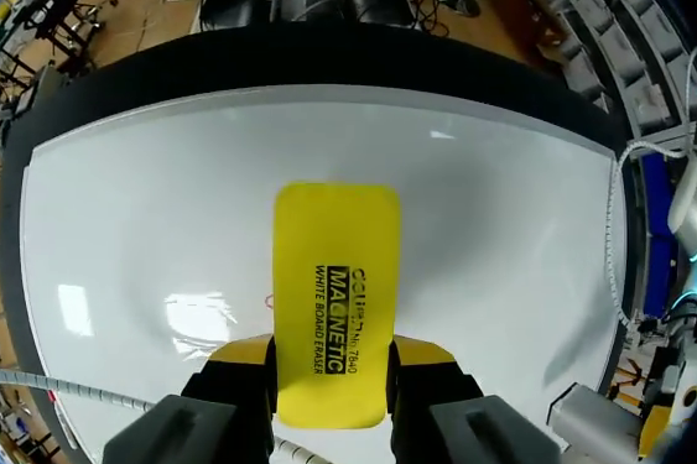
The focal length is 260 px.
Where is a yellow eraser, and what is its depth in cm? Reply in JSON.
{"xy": [334, 229], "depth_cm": 9.0}
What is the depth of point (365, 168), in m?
0.18
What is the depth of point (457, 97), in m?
0.19
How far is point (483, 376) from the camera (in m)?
0.18
